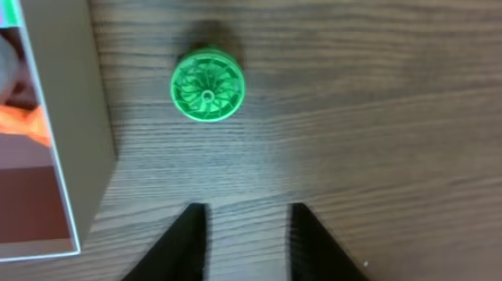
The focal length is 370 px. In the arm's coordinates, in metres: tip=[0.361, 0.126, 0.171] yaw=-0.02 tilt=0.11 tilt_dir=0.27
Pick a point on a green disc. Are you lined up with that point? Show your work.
Green disc: pixel (208, 87)
Spot straight below the gripper: (215, 45)
Gap right in the picture ~ -0.005 m
Gap up in the picture ~ -0.026 m
Picture right, in the arm's axes = (cos(yaw), sin(yaw)) = (cos(-0.02), sin(-0.02)) = (1.000, -0.020)
Picture up, in the arm's axes = (-sin(yaw), cos(yaw)) = (0.020, 1.000)
Move = gap right * picture right + gap up * picture up = -0.005 * (1.000, -0.020) + (-0.026) * (0.020, 1.000) = (-0.006, -0.026) m
New position = tip + move = (0.361, 0.126) + (-0.006, -0.026) = (0.355, 0.100) m
Length of the move = sqrt((-0.006)**2 + (-0.026)**2) = 0.027 m
Lined up (within 0.02 m)? 0.027 >= 0.02, so no
